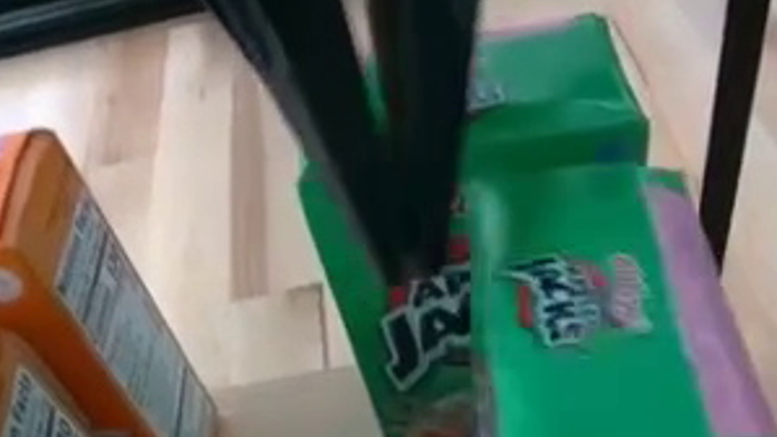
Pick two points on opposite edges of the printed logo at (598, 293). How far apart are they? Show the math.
True size ≈ 2.0 cm
Opposite edges: (517, 309), (644, 284)
Size in pixels = √((644 - 517)² + (309 - 284)²) = 129 px
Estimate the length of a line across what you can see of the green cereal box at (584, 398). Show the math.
True size ≈ 4.1 cm
Opposite edges: (489, 434), (740, 340)
Size in pixels = √((740 - 489)² + (434 - 340)²) = 268 px
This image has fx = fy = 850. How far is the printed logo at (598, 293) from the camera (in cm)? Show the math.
Distance = focal length × true size / size in pixels = 850 × 2.0 / 129 = 13.2 cm
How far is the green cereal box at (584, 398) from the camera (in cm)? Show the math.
Distance = focal length × true size / size in pixels = 850 × 4.1 / 268 = 13.0 cm
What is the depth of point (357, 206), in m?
0.129
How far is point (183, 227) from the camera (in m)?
0.430
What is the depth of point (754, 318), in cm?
33.5
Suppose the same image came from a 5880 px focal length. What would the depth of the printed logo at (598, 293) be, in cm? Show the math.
Distance = focal length × true size / size in pixels = 5880 × 2.0 / 129 = 91.2 cm
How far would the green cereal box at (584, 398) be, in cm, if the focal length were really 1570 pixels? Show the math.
Distance = focal length × true size / size in pixels = 1570 × 4.1 / 268 = 24.0 cm
